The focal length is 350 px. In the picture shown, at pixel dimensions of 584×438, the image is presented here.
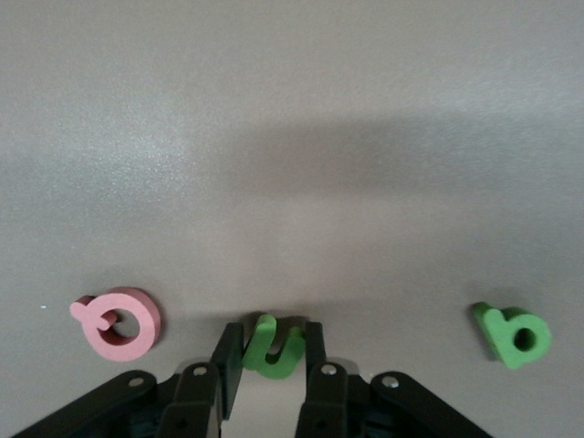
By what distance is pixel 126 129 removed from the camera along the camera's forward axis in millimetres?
148

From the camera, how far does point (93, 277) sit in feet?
0.523

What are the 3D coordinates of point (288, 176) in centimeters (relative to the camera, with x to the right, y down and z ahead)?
(-0.3, -2.0, 15.2)

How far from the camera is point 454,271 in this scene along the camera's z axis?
16.0 centimetres

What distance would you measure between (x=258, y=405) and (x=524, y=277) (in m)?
0.139

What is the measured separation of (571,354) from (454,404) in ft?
0.198

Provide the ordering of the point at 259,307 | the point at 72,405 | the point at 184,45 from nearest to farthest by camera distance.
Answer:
the point at 72,405 → the point at 184,45 → the point at 259,307

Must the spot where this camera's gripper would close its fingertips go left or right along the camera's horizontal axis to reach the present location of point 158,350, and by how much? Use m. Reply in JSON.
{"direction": "left", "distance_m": 0.054}

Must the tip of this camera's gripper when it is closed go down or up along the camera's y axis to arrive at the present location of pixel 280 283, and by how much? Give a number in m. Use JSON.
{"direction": "up", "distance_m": 0.035}

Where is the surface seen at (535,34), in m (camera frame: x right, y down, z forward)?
(0.097, -0.076, 0.142)

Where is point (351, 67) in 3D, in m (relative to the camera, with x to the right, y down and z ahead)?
(0.023, -0.063, 0.144)

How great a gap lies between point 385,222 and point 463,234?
0.117ft

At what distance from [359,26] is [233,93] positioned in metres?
0.058

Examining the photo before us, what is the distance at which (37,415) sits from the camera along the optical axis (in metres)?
0.172

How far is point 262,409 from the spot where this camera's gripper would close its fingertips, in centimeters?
3.0

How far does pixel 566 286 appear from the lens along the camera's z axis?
0.531 feet

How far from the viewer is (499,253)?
0.520 feet

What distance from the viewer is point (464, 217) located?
0.510ft

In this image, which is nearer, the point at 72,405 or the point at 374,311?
the point at 72,405

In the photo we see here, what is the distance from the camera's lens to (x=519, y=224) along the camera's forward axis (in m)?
0.156

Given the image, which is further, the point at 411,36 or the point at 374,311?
the point at 374,311

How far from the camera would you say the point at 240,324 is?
15.9 cm

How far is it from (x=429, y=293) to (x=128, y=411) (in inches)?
5.01

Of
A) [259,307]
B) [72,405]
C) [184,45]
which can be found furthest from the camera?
[259,307]

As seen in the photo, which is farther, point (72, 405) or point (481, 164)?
point (481, 164)

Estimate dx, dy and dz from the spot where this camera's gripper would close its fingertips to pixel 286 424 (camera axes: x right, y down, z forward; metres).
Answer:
(0.006, 0.038, 0.009)

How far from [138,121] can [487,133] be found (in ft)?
0.484
